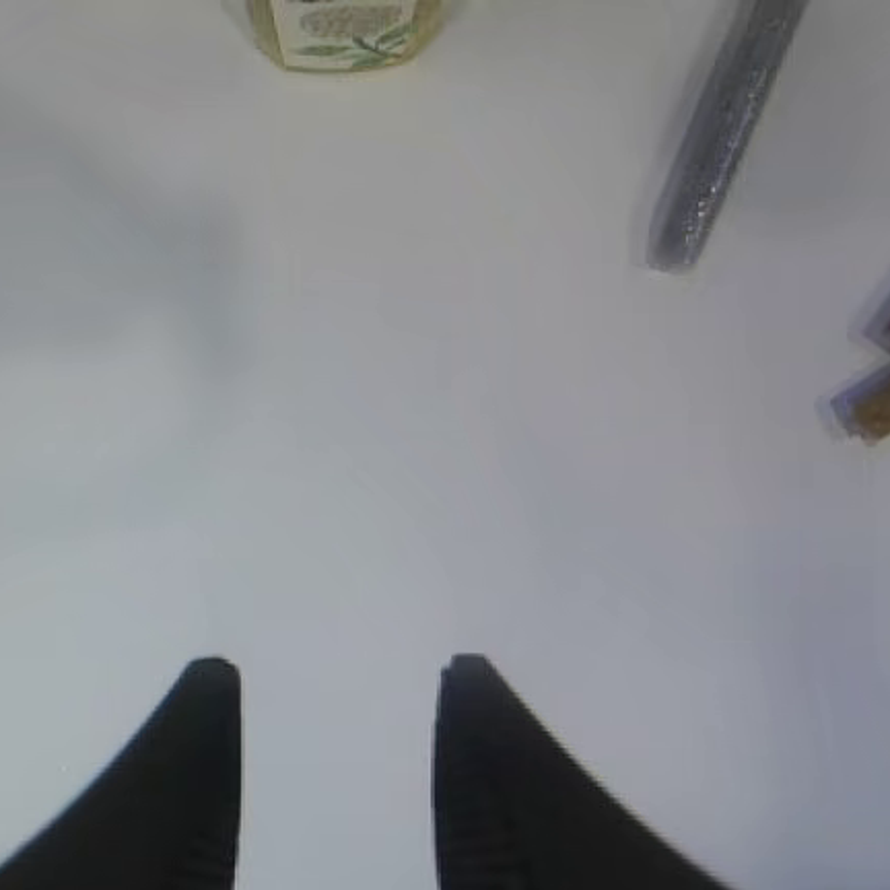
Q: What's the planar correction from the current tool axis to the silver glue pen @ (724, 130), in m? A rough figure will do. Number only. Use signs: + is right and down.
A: [0.12, -0.06]
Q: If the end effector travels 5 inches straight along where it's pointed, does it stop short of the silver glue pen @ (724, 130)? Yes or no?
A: Yes
